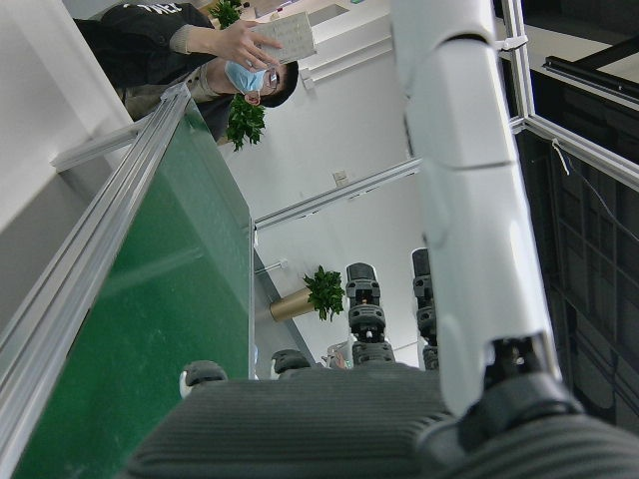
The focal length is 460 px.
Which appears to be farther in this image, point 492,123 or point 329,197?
point 329,197

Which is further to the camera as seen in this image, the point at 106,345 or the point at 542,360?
the point at 106,345

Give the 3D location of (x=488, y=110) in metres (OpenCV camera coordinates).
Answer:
(0.031, -0.024, 0.084)

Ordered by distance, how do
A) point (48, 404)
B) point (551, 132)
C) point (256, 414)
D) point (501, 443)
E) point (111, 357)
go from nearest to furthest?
point (501, 443), point (256, 414), point (48, 404), point (111, 357), point (551, 132)

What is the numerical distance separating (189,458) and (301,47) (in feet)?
3.026

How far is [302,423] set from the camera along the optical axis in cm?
8.4

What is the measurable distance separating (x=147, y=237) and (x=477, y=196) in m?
0.435

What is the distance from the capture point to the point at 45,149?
69.7 cm

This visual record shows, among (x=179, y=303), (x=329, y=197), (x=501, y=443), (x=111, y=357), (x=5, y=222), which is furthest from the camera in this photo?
(x=329, y=197)

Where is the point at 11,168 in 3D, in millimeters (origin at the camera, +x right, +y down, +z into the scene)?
(-412, -100, 613)

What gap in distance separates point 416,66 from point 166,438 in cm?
8.6

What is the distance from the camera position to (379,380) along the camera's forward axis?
96 mm

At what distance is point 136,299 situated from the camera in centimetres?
39.6

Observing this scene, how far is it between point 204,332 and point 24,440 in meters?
0.276

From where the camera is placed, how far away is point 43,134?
70.3 centimetres

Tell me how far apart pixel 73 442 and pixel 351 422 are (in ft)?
0.838

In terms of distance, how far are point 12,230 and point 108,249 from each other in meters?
0.292

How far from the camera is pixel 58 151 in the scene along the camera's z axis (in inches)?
28.81

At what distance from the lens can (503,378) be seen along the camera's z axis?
72mm

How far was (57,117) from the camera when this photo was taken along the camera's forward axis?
0.754m

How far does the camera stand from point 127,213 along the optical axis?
428mm

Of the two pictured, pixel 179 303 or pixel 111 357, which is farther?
pixel 179 303

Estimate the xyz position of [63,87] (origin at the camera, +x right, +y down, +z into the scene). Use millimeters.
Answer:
(-446, -270, 800)
